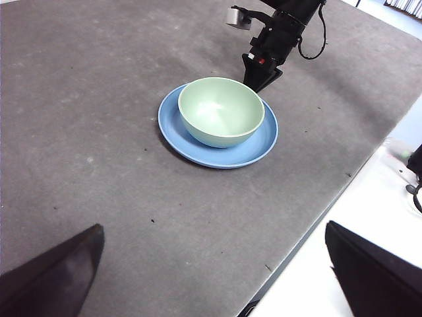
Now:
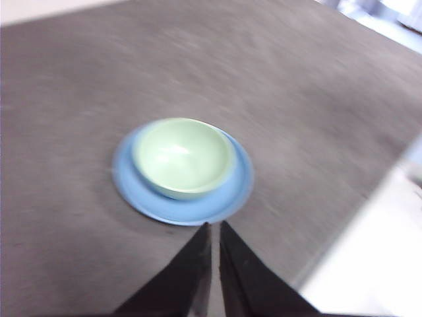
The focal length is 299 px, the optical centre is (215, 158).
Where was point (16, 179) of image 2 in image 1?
out of view
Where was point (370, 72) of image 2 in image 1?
[354, 51]
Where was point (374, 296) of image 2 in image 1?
hidden
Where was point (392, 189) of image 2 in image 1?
[377, 168]
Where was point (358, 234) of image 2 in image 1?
[344, 214]
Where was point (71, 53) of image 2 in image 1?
[45, 38]
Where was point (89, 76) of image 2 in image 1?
[65, 62]
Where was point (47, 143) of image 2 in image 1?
[23, 134]
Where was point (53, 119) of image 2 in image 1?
[28, 108]
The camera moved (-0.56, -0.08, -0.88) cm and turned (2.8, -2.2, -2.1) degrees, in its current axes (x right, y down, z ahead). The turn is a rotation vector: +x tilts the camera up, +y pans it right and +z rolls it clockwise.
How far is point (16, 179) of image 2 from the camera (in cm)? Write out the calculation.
Match in image 1: out of view, so can't triangulate
Estimated depth ≈ 42.3 cm
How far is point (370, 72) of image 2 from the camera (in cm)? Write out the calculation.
Match in image 1: (354, 51)
Lens distortion: small
Corrected for the turn = (354, 51) rotated by (-2.8, 2.2, 2.1) degrees = (369, 71)
Shift in x = 369 − 370 = -1 px, too small to triangulate
Estimated depth ≈ 76.2 cm
